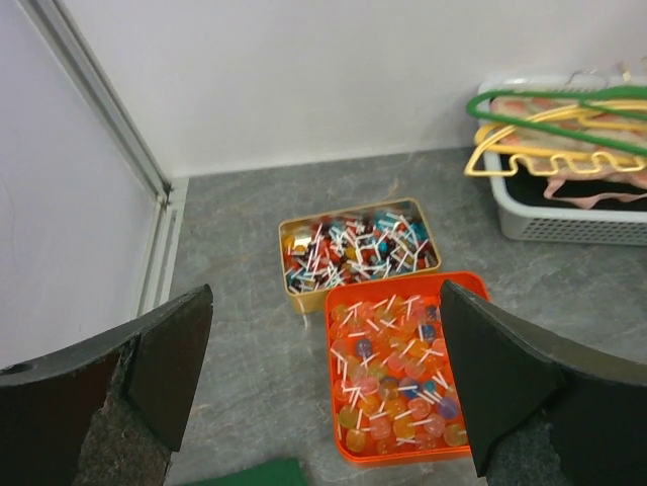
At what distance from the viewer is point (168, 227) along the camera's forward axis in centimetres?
62.0

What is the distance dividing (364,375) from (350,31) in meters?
0.431

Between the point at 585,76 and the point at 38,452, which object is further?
the point at 585,76

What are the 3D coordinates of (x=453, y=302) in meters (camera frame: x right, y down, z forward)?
(0.042, 0.019, 0.134)

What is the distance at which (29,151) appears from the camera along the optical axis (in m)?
0.408

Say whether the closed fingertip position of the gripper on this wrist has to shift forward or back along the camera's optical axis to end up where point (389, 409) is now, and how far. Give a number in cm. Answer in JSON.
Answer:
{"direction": "forward", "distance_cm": 27.5}

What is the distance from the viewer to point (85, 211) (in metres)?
0.488

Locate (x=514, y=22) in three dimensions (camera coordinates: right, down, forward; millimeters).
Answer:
(245, -294, 520)

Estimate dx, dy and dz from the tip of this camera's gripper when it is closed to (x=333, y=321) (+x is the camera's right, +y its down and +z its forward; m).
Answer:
(0.006, 0.077, 0.344)

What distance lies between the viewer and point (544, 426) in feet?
0.253

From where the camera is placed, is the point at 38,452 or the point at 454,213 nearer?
the point at 38,452

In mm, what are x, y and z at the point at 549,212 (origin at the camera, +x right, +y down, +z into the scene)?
(245, -36, 438)

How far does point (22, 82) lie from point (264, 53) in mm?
276

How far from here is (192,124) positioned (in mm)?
607

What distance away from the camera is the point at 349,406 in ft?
1.406

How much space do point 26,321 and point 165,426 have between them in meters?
0.374

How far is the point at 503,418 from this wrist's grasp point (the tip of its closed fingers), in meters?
0.074

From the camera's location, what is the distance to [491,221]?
56.7 cm

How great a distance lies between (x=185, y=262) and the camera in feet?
1.871

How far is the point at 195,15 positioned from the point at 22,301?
0.378 m

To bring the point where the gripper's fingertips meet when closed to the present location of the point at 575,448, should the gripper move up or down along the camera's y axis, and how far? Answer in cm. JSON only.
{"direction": "down", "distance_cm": 1.6}

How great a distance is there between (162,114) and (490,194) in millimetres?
508

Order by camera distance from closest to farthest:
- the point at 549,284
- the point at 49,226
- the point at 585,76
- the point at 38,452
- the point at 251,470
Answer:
1. the point at 38,452
2. the point at 251,470
3. the point at 49,226
4. the point at 549,284
5. the point at 585,76

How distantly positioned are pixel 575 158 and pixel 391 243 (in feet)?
0.800

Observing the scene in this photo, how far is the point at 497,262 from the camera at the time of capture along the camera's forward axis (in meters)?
0.528

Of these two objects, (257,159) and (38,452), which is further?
(257,159)

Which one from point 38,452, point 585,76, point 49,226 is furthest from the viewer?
point 585,76
